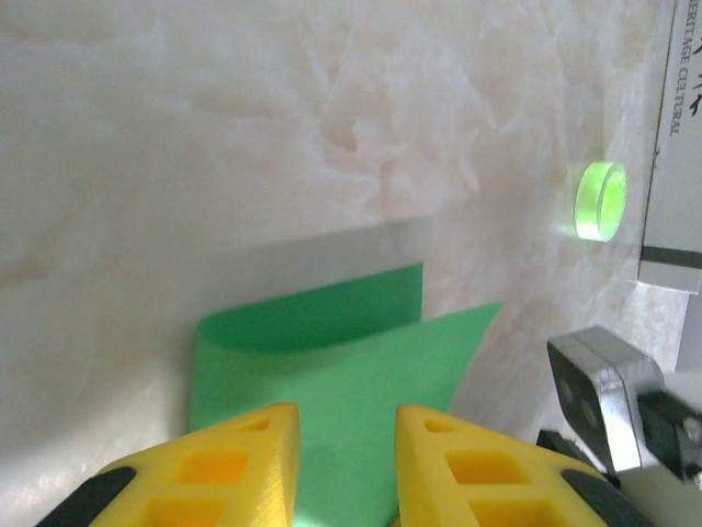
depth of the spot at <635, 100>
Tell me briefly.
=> Depth: 27.8 cm.
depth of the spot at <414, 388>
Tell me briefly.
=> Depth: 16.7 cm.
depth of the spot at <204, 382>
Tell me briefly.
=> Depth: 11.0 cm.
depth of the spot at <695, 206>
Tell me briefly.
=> Depth: 31.1 cm.
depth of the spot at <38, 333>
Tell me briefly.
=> Depth: 8.6 cm.
